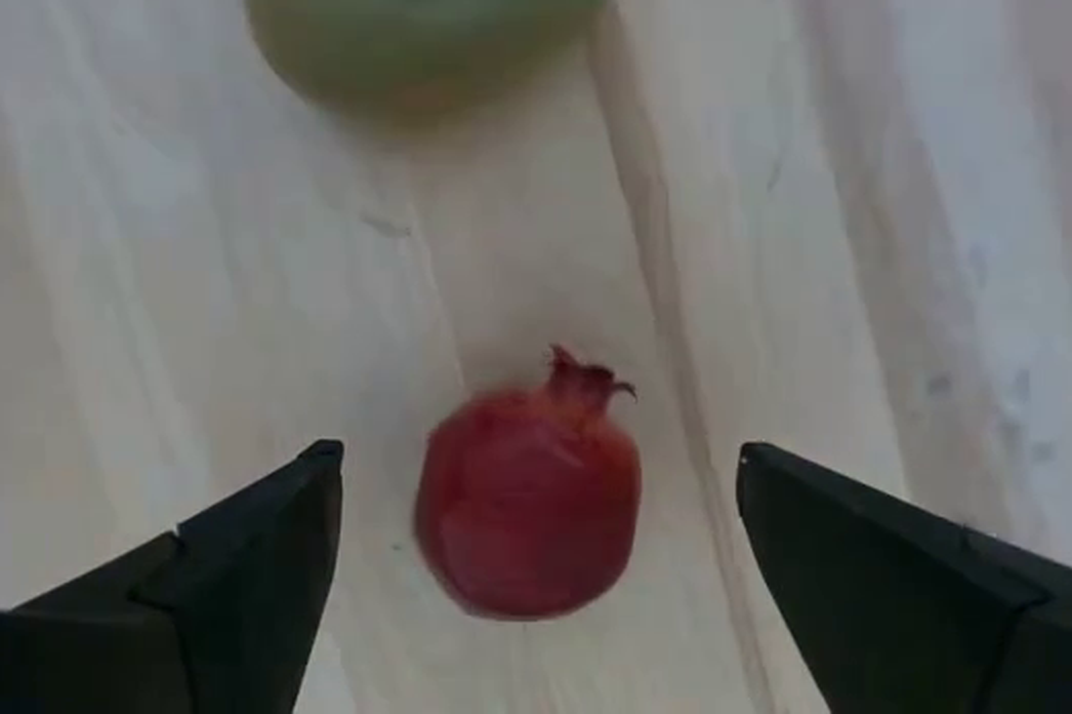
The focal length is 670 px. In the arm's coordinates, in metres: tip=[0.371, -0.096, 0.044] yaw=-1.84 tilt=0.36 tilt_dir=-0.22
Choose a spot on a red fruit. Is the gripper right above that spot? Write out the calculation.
Red fruit: at (529, 503)
Where the gripper would land: (533, 456)
Offset right in the picture ≈ -0.001 m
Offset up in the picture ≈ -0.009 m
Picture right, in the arm's axes = (cos(yaw), sin(yaw)) = (cos(-1.84), sin(-1.84)) = (-0.266, -0.964)
Picture up, in the arm's axes = (-sin(yaw), cos(yaw)) = (0.964, -0.266)
Move = offset right × picture right + offset up × picture up = -0.001 × (-0.266, -0.964) + (-0.009) × (0.964, -0.266) = (-0.008, 0.003) m
New position = tip + move = (0.371, -0.096) + (-0.008, 0.003) = (0.363, -0.093) m
Length of the move = √((-0.008)² + 0.003²) = 0.009 m
Lined up (within 0.02 m)? 0.009 < 0.02, so yes
